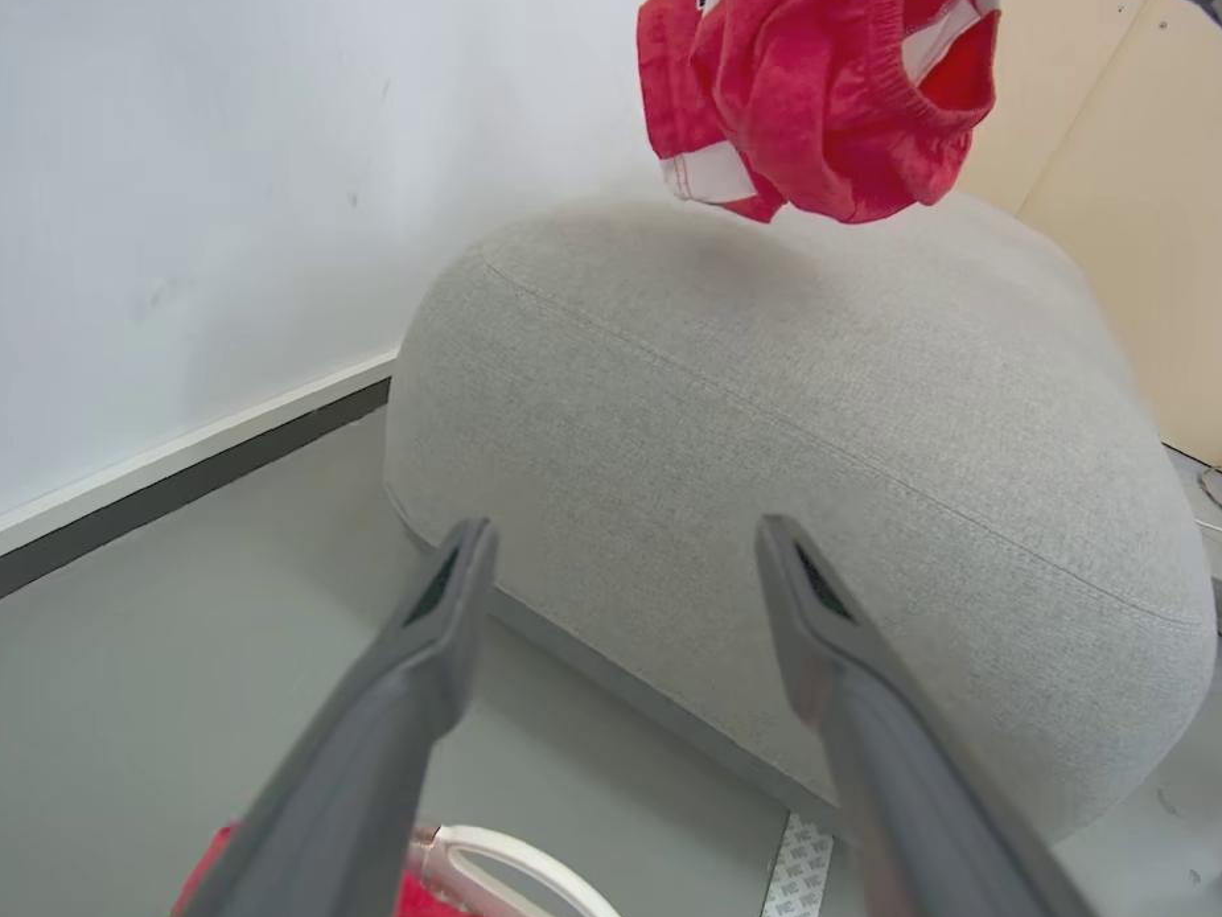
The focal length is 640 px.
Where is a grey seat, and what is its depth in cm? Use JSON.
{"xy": [794, 419], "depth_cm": 36.8}
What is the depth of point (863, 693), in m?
0.073
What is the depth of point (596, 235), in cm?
44.4
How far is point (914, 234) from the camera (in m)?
0.588
